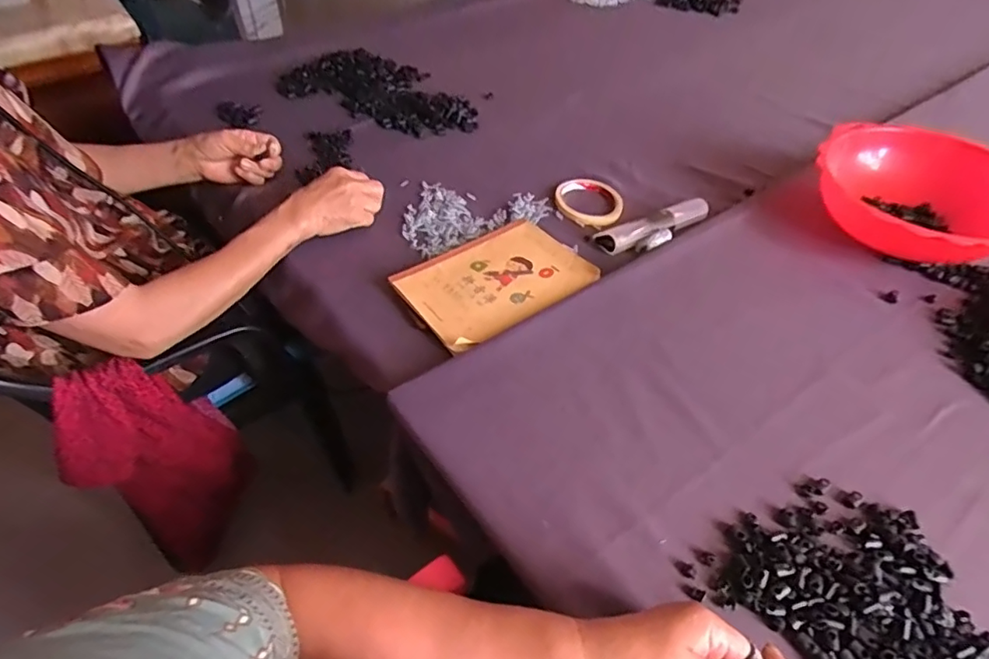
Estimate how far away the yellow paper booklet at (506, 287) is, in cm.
62.5
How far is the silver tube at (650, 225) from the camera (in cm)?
68.9
